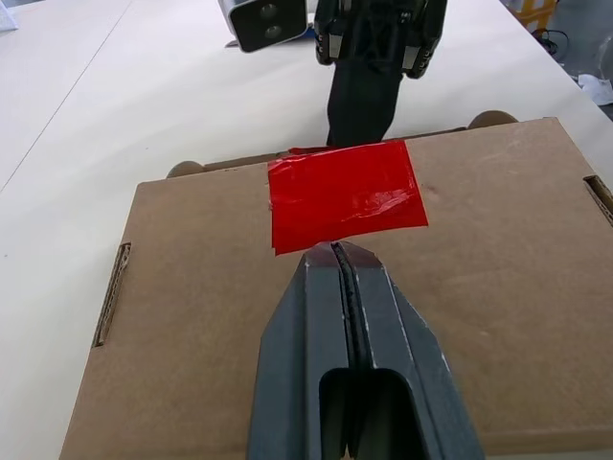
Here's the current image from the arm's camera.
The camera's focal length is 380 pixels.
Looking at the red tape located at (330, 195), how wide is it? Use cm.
roughly 4.7 cm
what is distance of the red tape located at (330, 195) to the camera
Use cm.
roughly 12.2 cm
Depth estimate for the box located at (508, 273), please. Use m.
roughly 0.100 m
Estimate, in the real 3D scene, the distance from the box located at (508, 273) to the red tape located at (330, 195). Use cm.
roughly 5.6 cm
